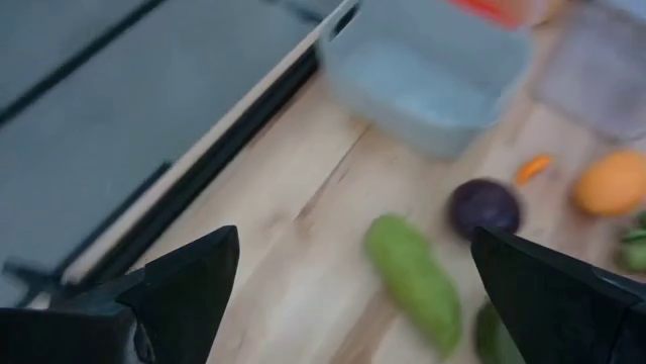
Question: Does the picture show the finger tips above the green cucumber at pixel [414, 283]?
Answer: Yes.

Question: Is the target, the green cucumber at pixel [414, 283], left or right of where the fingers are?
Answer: Right.

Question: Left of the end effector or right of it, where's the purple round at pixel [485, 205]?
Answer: Right.

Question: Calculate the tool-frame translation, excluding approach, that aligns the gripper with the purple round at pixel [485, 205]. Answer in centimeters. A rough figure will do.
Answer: Right 13 cm and down 6 cm.

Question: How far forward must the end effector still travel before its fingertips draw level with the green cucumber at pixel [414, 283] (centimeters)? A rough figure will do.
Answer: 13 cm.

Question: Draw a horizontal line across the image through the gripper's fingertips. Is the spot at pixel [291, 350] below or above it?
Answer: Below.

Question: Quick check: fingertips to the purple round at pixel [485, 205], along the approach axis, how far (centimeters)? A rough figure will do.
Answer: 17 cm.

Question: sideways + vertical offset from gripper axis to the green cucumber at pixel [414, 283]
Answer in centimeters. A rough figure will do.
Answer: Right 6 cm and down 11 cm.

